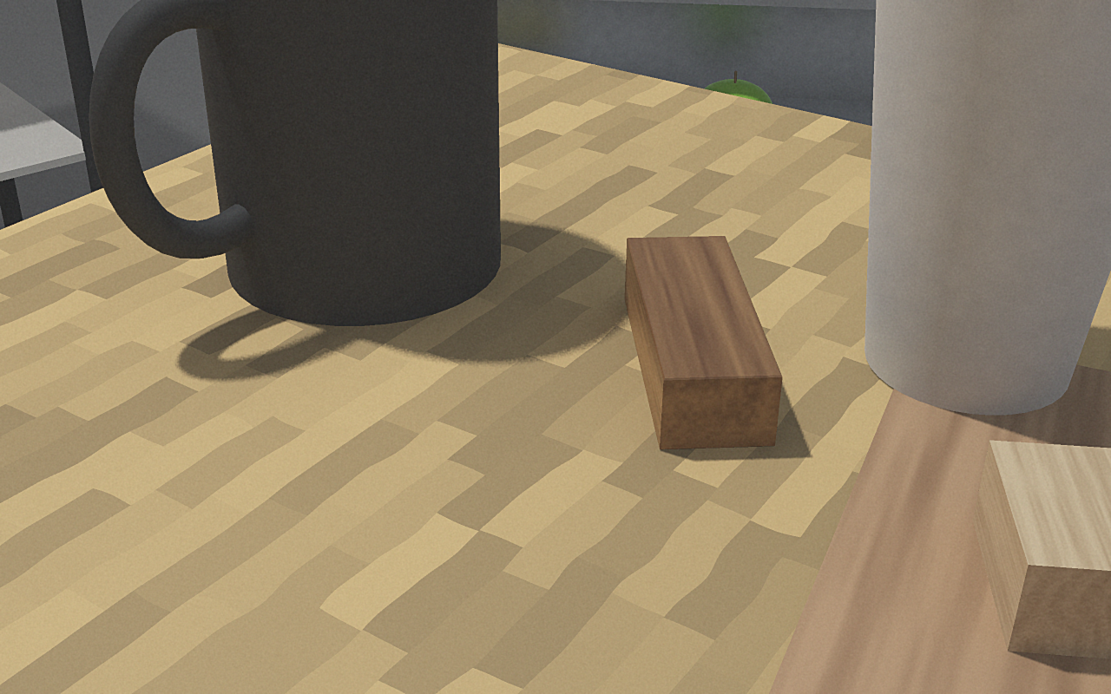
**Question:** how far away is the mug at column 325, row 150 from the camera in this shot
Answer in inches.
**Answer:** Approx. 12.9 inches.

**Question:** how far is it the mug at column 325, row 150 to the block at column 700, row 344
Answer in inches.
**Answer:** Approx. 4.1 inches.

**Question:** Could you estimate how far the block at column 700, row 344 is from the camera, in inches?
**Answer:** Approx. 12.1 inches.

